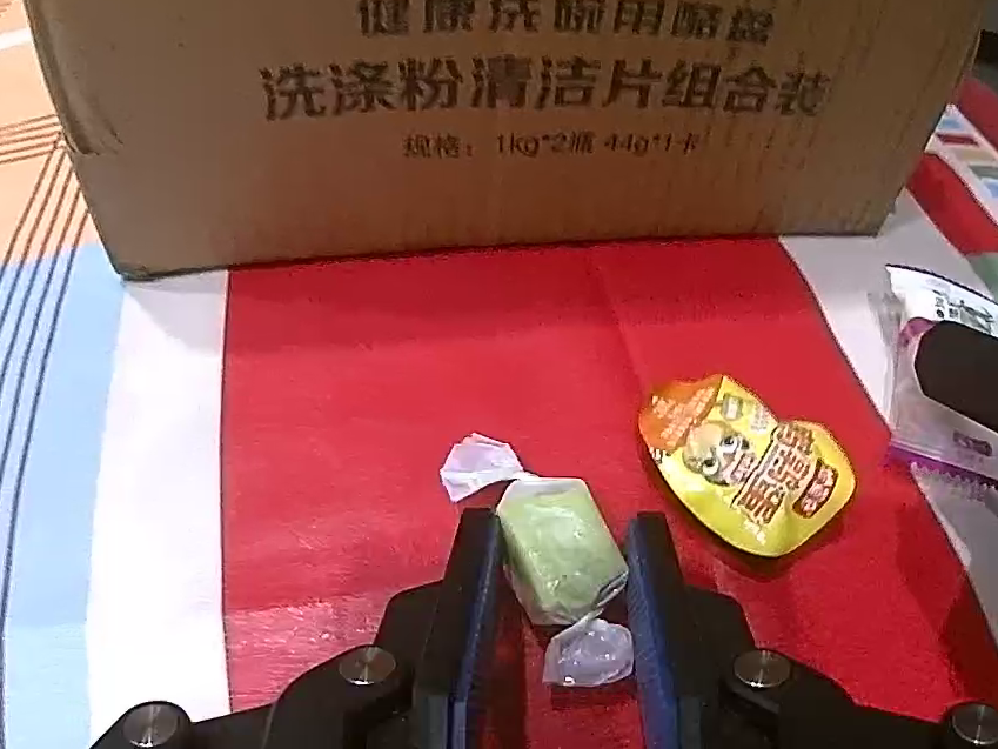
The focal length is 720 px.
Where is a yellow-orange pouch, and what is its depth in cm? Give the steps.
Pixel: (749, 468)
Endpoints: (648, 400), (831, 522)
Span in pixels = √((831 - 648)² + (522 - 400)²) = 220 px
Actual span ≈ 4.6 cm
Depth = focal length × actual span / span in pixels = 720 × 4.6 / 220 = 15.1 cm
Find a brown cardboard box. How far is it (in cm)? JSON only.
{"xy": [526, 21], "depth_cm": 13.9}
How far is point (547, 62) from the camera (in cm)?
14.8
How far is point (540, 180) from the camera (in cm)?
17.5
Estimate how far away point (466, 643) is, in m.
0.082
